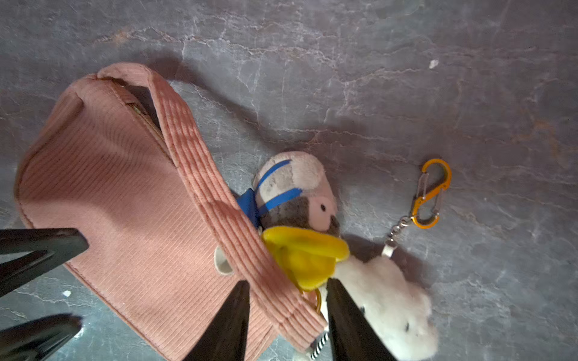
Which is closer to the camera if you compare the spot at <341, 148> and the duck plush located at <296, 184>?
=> the duck plush located at <296, 184>
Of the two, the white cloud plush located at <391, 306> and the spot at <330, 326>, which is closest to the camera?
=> the spot at <330, 326>
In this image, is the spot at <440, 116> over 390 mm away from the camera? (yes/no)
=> no
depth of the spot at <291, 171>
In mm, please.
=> approx. 126 mm
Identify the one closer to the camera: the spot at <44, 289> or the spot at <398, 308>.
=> the spot at <398, 308>
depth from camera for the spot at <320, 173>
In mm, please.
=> approx. 130 mm
